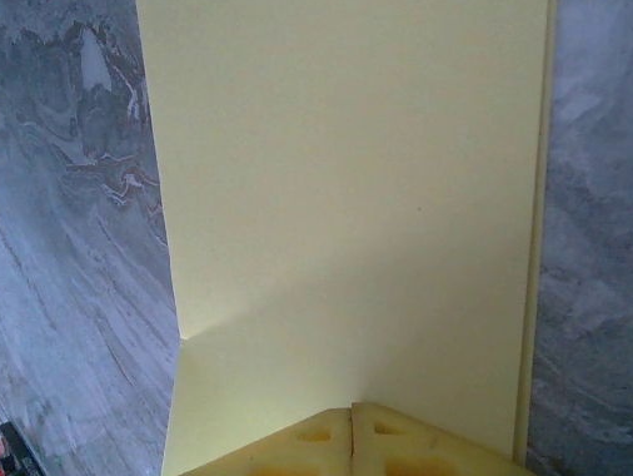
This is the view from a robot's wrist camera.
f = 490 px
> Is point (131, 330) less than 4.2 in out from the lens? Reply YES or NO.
NO
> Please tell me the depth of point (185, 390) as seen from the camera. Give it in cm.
15.1 cm
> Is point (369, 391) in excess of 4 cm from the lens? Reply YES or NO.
YES
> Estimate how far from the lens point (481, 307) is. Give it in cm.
6.8 cm
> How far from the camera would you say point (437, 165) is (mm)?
69 mm
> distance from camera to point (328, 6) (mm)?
77 mm
